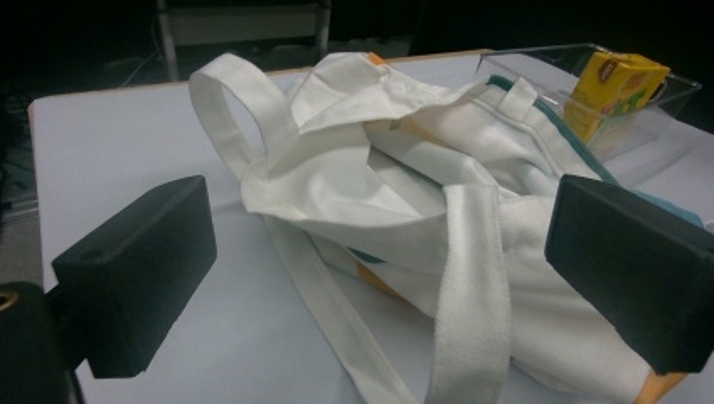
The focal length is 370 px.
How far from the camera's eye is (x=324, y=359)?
20.3 cm

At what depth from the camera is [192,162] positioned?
0.32 m

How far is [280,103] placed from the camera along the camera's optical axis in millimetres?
207

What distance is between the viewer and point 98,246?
0.197ft

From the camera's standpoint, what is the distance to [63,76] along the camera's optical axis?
4.965ft

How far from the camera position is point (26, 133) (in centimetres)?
132.3

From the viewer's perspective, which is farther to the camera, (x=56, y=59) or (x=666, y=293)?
(x=56, y=59)

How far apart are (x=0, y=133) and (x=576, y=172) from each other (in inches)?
67.03

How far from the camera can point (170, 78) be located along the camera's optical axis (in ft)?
5.31

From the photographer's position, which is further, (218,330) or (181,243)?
(218,330)

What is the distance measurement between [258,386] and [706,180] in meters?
0.54

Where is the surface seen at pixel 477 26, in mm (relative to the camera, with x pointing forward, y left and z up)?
(1446, -478, 702)

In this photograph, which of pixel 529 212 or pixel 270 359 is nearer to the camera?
pixel 529 212

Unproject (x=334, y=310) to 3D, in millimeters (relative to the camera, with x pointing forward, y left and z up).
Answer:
(226, 14, -67)

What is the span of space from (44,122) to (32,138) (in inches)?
1.01

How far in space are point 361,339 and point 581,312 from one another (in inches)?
4.56

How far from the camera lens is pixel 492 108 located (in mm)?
319

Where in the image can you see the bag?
(379, 169)
